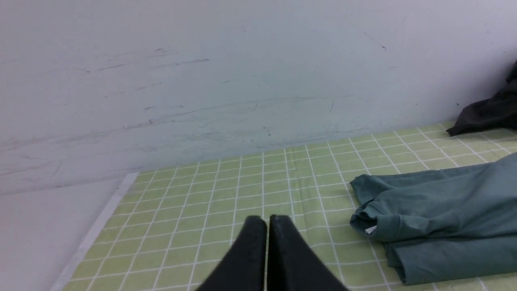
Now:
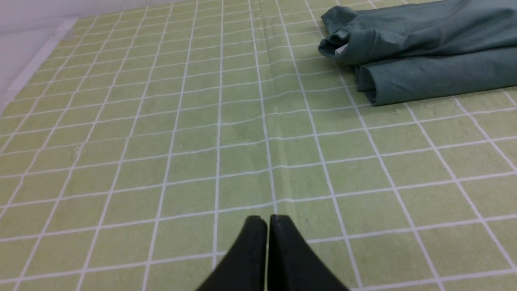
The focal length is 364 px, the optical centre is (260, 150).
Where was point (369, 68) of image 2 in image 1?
[396, 249]
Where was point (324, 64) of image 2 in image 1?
[356, 233]
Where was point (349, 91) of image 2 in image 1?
[380, 266]
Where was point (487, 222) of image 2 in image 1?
out of view
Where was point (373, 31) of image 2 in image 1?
[397, 217]
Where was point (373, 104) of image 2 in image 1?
[403, 283]
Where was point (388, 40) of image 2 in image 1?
[411, 225]
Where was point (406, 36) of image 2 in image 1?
[427, 219]
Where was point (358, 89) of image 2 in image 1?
[388, 265]
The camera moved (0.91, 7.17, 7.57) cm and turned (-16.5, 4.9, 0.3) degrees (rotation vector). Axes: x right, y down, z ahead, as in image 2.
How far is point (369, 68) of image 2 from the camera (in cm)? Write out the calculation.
In image 1: (396, 249)
Lens distortion: small
Without the rotation = (396, 249) rotated by (16.5, -4.9, -0.3) degrees = (358, 140)
Shift in y = 140 - 68 = 72 px
Pixels from centre = 140 - 150 = -10 px
Depth = (focal length · move down - pixels from centre · move ahead) / shift = (364 · 7.17 - (-10) · 7.57) / 72 = (2609.88 - (-75.7)) / 72 = 2685.58 / 72 = 37.3 cm
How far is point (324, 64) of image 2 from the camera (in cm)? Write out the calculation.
In image 1: (356, 233)
Lens distortion: small
Without the rotation = (356, 233) rotated by (16.5, -4.9, -0.3) degrees = (322, 126)
Shift in y = 126 - 64 = 62 px
Pixels from centre = 126 - 150 = -24 px
Depth = (focal length · move down - pixels from centre · move ahead) / shift = (364 · 7.17 - (-24) · 7.57) / 62 = (2609.88 - (-181.68)) / 62 = 2791.56 / 62 = 45.0 cm
